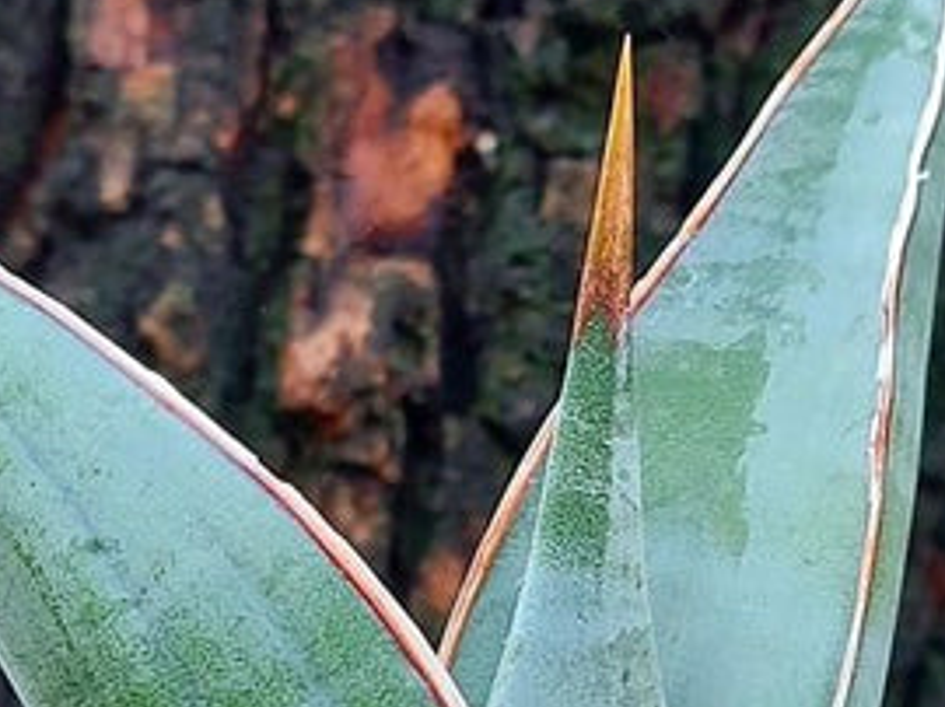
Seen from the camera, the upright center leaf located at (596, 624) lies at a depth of 0.223 m.
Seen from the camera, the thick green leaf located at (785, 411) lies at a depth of 0.247 m.
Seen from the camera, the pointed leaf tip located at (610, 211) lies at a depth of 0.197 m.
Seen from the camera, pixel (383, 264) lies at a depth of 0.344 m.
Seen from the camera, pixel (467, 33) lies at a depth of 0.342 m.
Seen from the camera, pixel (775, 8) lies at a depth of 0.345 m.
